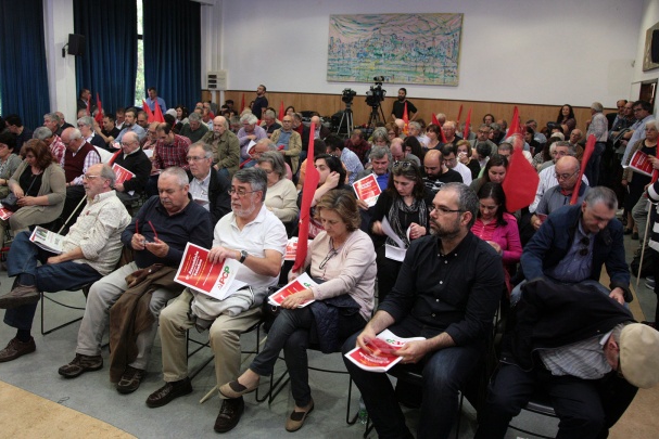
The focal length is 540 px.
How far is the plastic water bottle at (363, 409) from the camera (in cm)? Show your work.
Edges: (361, 397), (361, 424)
Actual span ≈ 13.5 cm
Apparent span = 424 − 397 = 27 px
Distance from the camera = focal length × actual span / apparent span = 540 × 13.5 / 27 = 270.0 cm
